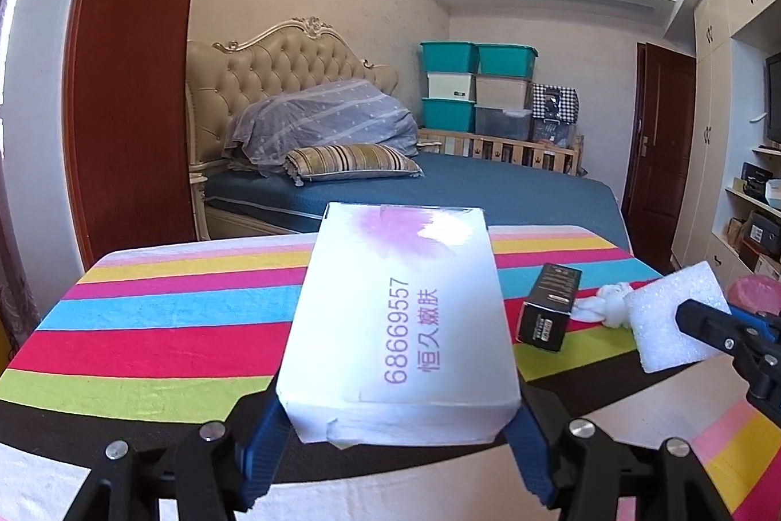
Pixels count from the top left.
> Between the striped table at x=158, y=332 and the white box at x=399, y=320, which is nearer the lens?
the white box
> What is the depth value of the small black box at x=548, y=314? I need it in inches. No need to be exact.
10 inches
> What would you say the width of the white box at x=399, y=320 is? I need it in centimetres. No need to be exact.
6 centimetres
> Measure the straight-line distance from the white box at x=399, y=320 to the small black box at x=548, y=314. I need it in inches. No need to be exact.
8 inches
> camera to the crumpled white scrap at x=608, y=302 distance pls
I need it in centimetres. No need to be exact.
29 centimetres
